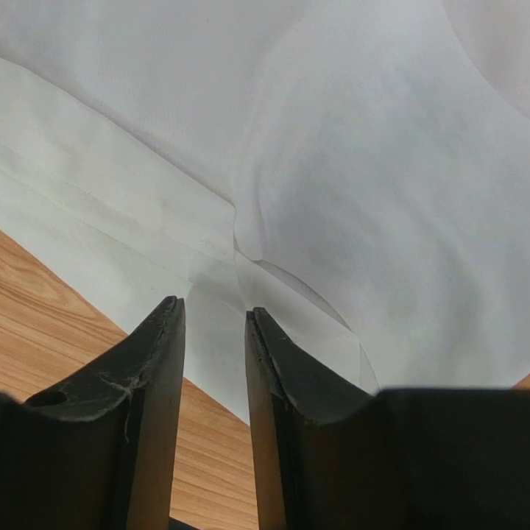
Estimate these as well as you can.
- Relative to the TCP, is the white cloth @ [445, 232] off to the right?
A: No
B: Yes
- B
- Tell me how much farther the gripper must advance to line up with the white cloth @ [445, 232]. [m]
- 0.018 meters
